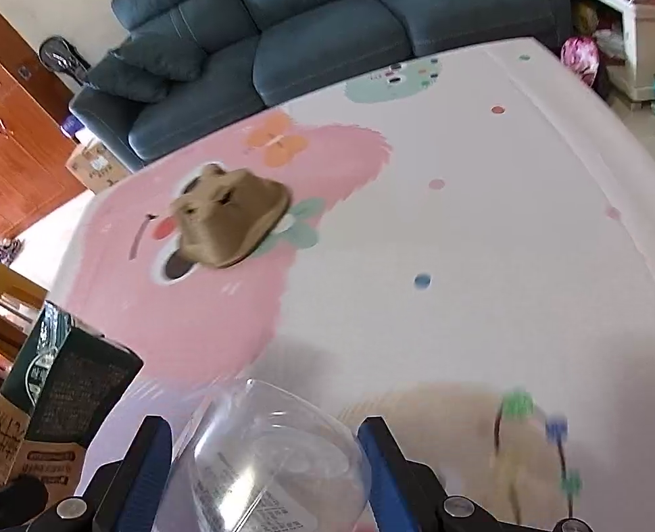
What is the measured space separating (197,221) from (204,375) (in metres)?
0.129

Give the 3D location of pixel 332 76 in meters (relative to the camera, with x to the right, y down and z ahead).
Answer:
(0.040, -0.706, 1.432)

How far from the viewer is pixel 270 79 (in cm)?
145.4

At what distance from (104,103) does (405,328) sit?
178.7 cm

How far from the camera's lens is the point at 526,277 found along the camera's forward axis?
245 millimetres

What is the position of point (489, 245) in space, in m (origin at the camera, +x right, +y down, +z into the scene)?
(0.111, -0.017, 0.271)

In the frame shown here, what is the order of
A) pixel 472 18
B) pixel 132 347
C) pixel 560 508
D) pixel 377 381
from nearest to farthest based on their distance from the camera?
pixel 560 508
pixel 377 381
pixel 132 347
pixel 472 18

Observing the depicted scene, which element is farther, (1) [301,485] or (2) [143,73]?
(2) [143,73]

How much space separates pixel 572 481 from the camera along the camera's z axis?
163 millimetres

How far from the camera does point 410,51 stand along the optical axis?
137.9 cm

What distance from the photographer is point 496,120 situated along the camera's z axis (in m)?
0.348

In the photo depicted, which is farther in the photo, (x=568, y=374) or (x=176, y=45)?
(x=176, y=45)

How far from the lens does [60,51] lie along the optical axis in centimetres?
195.0

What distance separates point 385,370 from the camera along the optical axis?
0.241 metres

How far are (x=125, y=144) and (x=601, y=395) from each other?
73.54 inches

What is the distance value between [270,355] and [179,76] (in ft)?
5.574

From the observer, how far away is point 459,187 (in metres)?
0.314
